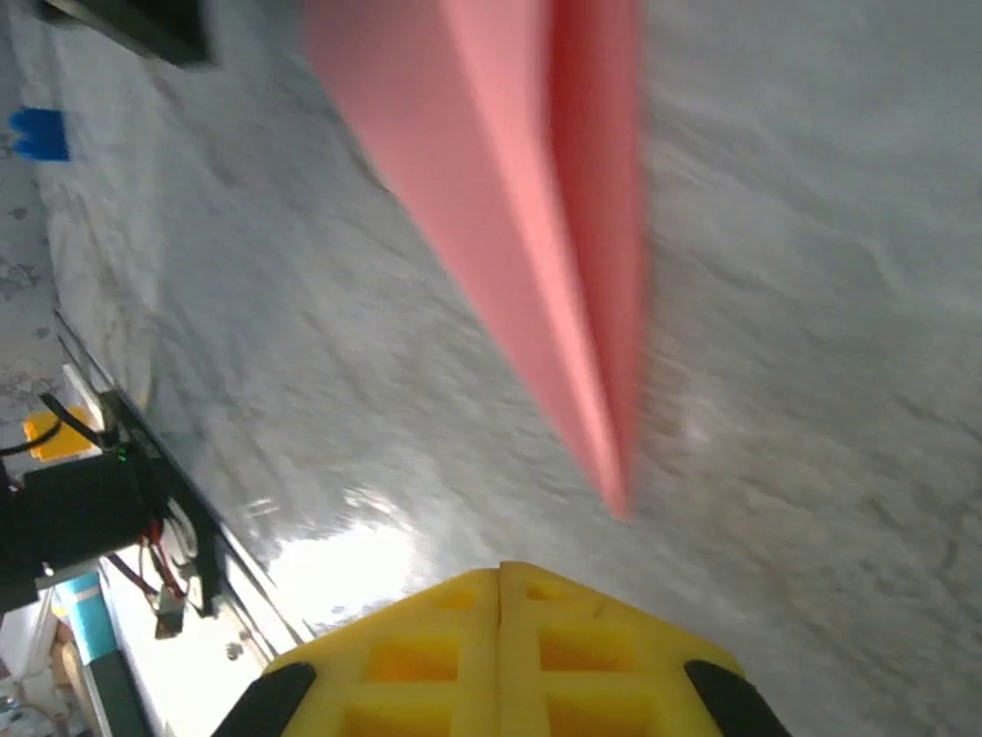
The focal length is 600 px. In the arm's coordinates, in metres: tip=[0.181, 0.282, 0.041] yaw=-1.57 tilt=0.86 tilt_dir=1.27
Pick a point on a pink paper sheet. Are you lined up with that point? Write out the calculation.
Pink paper sheet: at (493, 111)
Going straight down, the gripper lands at: (617, 532)
Offset right in the image ~ -0.028 m
Offset up in the image ~ 0.079 m
Image right, in the arm's axes = (cos(yaw), sin(yaw)) = (cos(-1.57), sin(-1.57)) = (0.001, -1.000)
Image up, in the arm's axes = (-sin(yaw), cos(yaw)) = (1.000, 0.001)
Move = offset right * image right + offset up * image up = -0.028 * (0.001, -1.000) + 0.079 * (1.000, 0.001) = (0.079, 0.028) m
Goal = tip + move = (0.181, 0.282) + (0.079, 0.028) = (0.260, 0.310) m
Length of the move = sqrt(0.079**2 + 0.028**2) = 0.084 m
Lined up (within 0.02 m)? 0.084 >= 0.02, so no
